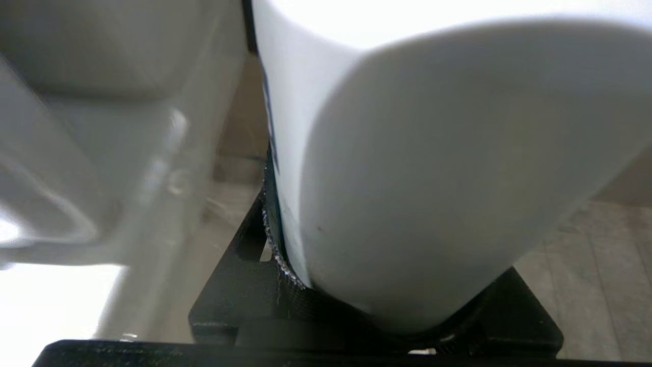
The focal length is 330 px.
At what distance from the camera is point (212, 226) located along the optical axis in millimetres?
623

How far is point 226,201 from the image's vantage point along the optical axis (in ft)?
2.152

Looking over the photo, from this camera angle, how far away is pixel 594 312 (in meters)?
0.641
